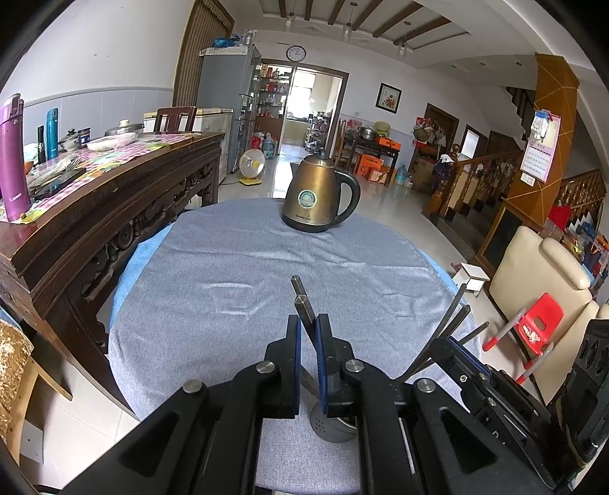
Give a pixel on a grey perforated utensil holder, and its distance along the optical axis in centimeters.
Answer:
[329, 427], 21.5 centimeters

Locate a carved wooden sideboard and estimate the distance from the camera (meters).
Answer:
(114, 190), 0.321 meters

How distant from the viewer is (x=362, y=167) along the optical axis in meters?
4.11

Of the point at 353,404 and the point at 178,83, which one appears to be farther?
the point at 178,83

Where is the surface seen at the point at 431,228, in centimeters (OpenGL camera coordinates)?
(171.6, 44.3, -279.7)

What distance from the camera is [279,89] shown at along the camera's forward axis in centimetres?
367.9

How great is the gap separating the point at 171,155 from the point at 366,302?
0.62m

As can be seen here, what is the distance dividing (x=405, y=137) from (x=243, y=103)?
347.1 centimetres

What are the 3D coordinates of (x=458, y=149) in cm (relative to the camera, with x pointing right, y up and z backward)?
(219.6, 160.3, -251.3)

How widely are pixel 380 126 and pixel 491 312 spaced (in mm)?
3965

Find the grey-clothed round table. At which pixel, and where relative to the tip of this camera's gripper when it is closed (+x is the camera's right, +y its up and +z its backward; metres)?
[247,267], offset (-0.122, 0.023, -0.371)

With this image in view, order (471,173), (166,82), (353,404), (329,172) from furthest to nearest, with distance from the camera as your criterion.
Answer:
(471,173) → (166,82) → (329,172) → (353,404)

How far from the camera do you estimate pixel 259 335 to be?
0.37m

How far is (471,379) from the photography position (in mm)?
103

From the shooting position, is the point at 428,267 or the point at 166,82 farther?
the point at 166,82

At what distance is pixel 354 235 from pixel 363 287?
248 mm

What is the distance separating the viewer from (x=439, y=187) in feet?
9.49

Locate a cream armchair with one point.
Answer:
(541, 274)

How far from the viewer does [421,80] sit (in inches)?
131.10

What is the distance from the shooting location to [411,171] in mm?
4561

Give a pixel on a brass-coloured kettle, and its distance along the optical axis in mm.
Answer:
(320,198), 632 mm

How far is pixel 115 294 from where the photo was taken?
0.33m
